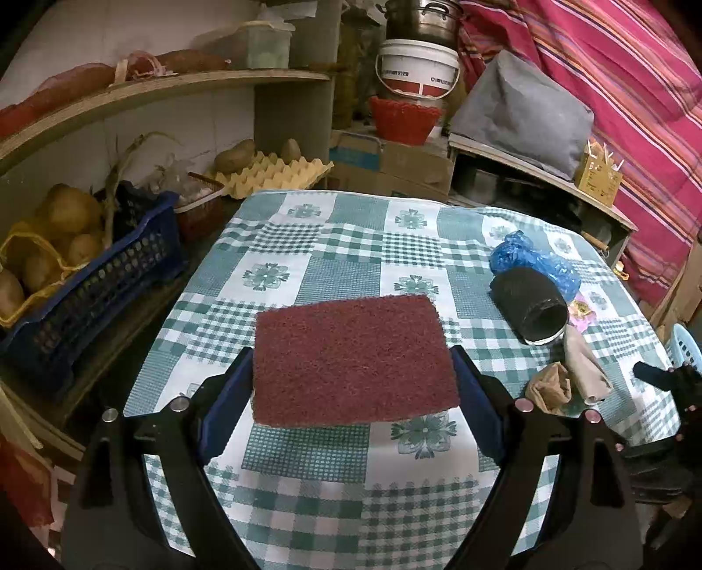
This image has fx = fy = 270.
The scene depth at the spot at pixel (492, 325) is 24 centimetres.
When the spot at pixel (224, 471) and the spot at pixel (480, 187) are compared by camera distance, the farther is the spot at pixel (480, 187).
The spot at pixel (333, 149) sits 73 centimetres from the camera.
The distance between the lens and the spot at pixel (262, 220) is 36 centimetres.
The spot at pixel (267, 418) appears at a camera distance of 9 centimetres.
The estimated distance from the spot at pixel (156, 325) to the spot at pixel (262, 220) is 22 centimetres.
